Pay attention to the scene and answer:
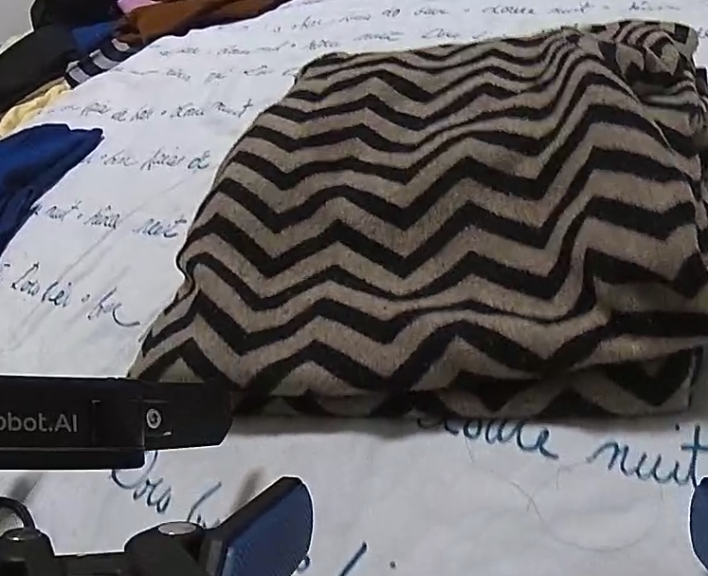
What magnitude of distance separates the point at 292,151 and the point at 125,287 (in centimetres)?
13.3

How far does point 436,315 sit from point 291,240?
3.35 inches

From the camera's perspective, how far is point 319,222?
0.289 meters

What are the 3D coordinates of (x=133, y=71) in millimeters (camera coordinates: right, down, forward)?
(-251, -235, 734)

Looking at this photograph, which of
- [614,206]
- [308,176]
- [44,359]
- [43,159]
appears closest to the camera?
[614,206]

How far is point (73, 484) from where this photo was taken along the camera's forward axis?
259 millimetres

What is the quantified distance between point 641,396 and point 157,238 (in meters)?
0.303

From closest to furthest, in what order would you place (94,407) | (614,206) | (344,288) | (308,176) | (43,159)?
(94,407)
(614,206)
(344,288)
(308,176)
(43,159)

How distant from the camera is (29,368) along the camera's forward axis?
13.85 inches

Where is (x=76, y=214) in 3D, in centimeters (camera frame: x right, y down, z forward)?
(-20.6, -5.4, 49.3)

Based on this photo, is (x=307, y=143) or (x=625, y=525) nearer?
(x=625, y=525)

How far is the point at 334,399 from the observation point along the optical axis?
240 mm

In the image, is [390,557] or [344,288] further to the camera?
[344,288]

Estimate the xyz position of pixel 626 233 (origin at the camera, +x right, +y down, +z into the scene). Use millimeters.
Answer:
(77, -16, 192)

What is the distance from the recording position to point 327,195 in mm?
295

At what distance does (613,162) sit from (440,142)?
3.31 inches

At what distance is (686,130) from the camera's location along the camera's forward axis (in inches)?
9.49

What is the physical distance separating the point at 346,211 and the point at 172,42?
617 millimetres

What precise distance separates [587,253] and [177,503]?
0.159 metres

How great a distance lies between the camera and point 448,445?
21.3cm

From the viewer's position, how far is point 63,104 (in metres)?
0.724

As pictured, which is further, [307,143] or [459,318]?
[307,143]

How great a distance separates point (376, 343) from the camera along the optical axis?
0.761ft
